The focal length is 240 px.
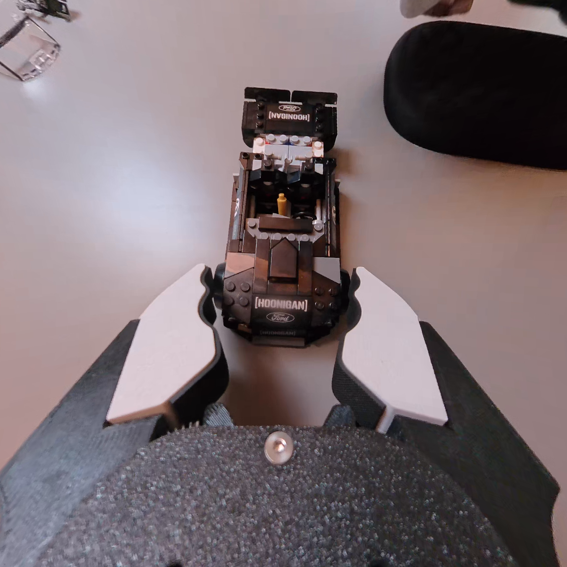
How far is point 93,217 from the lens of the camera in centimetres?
16.9

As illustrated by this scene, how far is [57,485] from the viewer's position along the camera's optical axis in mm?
46

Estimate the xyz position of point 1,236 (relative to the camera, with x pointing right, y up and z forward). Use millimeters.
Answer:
(-193, 32, 162)

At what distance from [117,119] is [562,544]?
0.396 metres

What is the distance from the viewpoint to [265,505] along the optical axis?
0.041m

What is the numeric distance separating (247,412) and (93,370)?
0.305 feet

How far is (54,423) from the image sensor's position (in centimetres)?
5.6

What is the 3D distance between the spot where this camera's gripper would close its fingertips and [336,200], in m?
0.067

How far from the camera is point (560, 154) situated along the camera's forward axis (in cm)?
18.1

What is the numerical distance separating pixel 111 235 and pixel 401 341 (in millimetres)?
188

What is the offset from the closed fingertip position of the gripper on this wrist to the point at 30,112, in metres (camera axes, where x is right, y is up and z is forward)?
(-0.201, 0.128, 0.047)

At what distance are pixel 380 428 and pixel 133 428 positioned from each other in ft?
0.202

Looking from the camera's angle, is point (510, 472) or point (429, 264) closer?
point (510, 472)

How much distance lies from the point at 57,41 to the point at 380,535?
14.86 inches

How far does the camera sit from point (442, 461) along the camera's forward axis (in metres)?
0.051

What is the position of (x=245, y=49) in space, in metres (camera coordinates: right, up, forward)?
(-0.034, 0.212, 0.216)

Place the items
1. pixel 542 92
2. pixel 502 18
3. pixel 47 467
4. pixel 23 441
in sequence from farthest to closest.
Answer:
1. pixel 502 18
2. pixel 542 92
3. pixel 23 441
4. pixel 47 467

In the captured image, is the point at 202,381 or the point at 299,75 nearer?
the point at 202,381

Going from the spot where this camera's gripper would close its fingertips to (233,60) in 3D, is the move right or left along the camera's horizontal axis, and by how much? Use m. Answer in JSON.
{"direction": "left", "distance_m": 0.044}

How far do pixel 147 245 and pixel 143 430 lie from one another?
0.457 ft

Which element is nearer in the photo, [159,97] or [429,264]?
[429,264]

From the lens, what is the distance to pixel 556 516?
12.9 cm

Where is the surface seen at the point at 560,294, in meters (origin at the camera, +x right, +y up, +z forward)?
(0.190, -0.008, 0.163)

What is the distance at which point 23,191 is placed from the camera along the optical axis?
0.565ft

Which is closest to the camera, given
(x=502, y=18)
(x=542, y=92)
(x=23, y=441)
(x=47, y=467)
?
(x=47, y=467)

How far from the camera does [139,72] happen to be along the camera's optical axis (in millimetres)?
205

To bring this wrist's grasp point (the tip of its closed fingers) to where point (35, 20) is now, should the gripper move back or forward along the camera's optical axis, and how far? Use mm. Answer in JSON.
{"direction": "forward", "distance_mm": 73}
